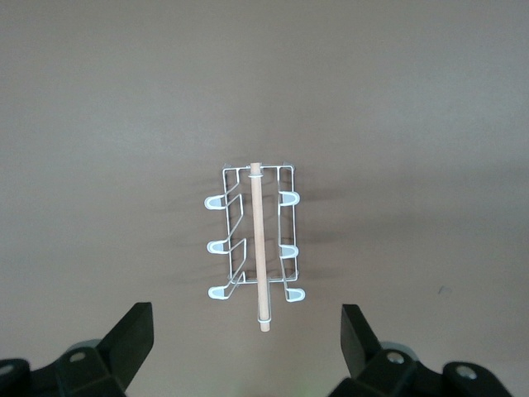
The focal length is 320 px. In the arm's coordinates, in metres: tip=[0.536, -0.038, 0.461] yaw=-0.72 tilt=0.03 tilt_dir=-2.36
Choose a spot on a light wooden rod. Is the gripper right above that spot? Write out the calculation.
Light wooden rod: pixel (259, 244)
Spot straight below the gripper: (260, 223)
Gap right in the picture: about -0.001 m
Gap up in the picture: about -0.030 m
Picture right, in the arm's axes = (cos(yaw), sin(yaw)) = (cos(-0.72), sin(-0.72)) = (0.752, -0.659)
Picture up, in the arm's axes = (-sin(yaw), cos(yaw)) = (0.659, 0.752)
Move = gap right * picture right + gap up * picture up = -0.001 * (0.752, -0.659) + (-0.030) * (0.659, 0.752) = (-0.021, -0.022) m
New position = tip + move = (0.536, -0.038) + (-0.021, -0.022) = (0.515, -0.060) m
Length of the move = sqrt((-0.021)^2 + (-0.022)^2) = 0.030 m
Lined up (within 0.02 m)? 0.030 >= 0.02, so no
